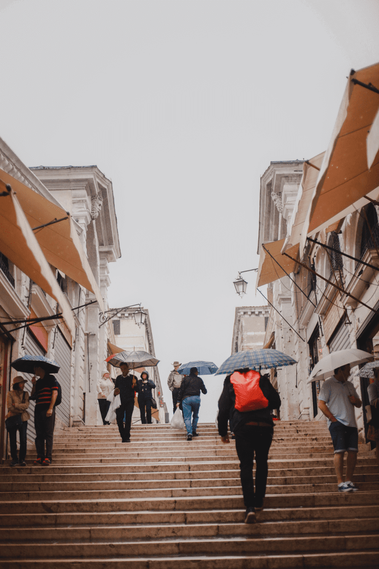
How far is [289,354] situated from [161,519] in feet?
51.0

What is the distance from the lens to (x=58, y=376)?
16.7 meters

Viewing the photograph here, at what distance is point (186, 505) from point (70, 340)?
41.4 feet

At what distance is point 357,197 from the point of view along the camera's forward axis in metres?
7.09

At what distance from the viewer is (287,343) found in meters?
21.7

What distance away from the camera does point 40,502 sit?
6.70m

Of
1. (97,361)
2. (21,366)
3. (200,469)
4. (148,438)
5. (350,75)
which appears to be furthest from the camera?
(97,361)

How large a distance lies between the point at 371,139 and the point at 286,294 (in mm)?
17735

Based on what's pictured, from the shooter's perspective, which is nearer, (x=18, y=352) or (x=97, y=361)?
(x=18, y=352)

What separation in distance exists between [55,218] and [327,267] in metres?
9.06

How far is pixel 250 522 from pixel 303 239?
3.10 m

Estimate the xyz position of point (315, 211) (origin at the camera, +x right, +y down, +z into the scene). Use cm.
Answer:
(157, -91, 720)

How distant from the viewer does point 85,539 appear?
5820 mm

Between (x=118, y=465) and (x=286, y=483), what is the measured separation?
2.59m

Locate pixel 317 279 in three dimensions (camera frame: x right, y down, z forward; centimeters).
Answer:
(371, -14, 1673)

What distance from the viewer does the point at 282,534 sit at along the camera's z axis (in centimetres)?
575

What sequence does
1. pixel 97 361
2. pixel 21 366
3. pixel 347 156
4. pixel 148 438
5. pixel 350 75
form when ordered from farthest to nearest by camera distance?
pixel 97 361, pixel 148 438, pixel 21 366, pixel 347 156, pixel 350 75

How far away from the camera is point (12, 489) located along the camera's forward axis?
7.62m

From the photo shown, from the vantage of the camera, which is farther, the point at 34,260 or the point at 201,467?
the point at 201,467

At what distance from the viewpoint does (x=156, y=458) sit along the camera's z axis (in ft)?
30.6

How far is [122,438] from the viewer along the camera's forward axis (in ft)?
37.8

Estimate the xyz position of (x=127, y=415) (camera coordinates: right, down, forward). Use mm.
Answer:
(-1229, 2576, 11406)

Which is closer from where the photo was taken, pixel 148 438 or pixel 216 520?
pixel 216 520
